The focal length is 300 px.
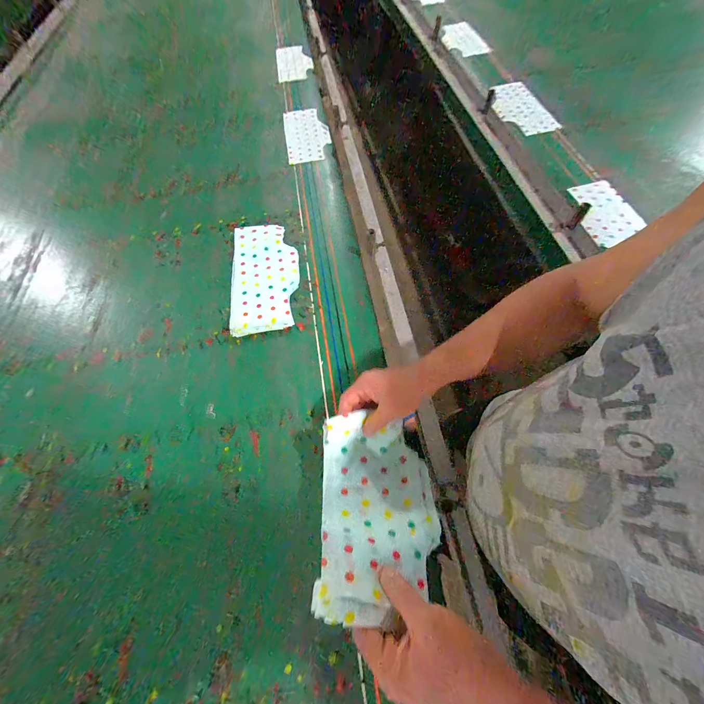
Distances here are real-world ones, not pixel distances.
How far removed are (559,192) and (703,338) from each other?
795 millimetres

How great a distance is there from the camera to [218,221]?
769mm

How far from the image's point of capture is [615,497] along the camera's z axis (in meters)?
0.215

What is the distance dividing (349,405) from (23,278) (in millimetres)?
899

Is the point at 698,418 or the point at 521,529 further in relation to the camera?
the point at 521,529

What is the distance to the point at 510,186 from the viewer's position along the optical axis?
794 millimetres

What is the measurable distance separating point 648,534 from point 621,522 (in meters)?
0.016

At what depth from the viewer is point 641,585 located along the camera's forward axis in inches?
7.86

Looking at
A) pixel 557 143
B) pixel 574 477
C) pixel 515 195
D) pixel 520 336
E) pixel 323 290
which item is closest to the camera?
pixel 574 477

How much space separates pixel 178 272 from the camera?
709 mm

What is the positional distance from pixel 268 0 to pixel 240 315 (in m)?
1.452

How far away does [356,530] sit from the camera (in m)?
0.364

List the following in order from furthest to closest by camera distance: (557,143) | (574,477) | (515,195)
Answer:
(557,143) → (515,195) → (574,477)

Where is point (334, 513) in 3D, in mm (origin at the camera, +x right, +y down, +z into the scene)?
(-23, 204, 376)

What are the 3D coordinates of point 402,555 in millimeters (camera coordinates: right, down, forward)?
(60, 243, 357)

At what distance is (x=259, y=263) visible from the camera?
67.4 centimetres

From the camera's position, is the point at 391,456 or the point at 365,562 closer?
the point at 365,562

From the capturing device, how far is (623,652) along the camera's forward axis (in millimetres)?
214

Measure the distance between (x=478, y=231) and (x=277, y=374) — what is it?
66.7 cm

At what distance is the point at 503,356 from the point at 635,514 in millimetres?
241

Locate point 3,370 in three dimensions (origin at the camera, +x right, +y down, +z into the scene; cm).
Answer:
(-73.6, 4.0, 63.1)

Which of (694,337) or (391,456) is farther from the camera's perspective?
(391,456)

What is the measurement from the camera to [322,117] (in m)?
1.028
